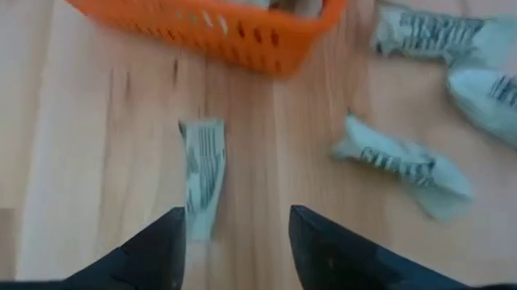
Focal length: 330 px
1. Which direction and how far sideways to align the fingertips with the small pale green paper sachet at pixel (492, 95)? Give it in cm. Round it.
10 right
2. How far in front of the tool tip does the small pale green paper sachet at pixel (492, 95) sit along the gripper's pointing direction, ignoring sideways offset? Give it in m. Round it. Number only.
0.03
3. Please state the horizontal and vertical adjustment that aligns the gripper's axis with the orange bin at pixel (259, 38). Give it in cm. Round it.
1 right and 6 up
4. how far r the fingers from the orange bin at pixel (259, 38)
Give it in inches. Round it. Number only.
3
